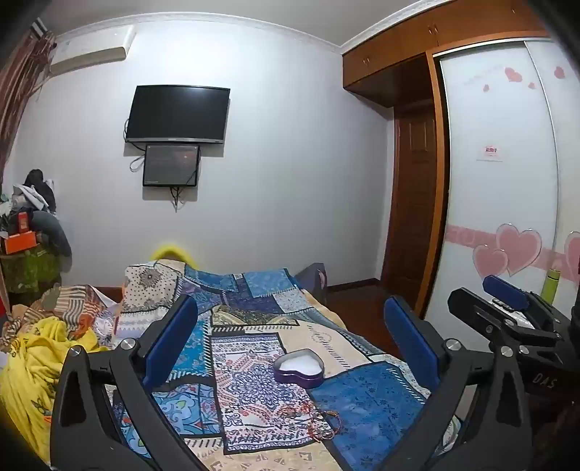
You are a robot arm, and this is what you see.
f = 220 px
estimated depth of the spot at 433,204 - 1.7 m.
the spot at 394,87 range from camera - 1.6 m.
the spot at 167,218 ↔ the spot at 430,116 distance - 2.5 m.
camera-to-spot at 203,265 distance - 1.6 m.
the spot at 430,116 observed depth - 1.6 m.
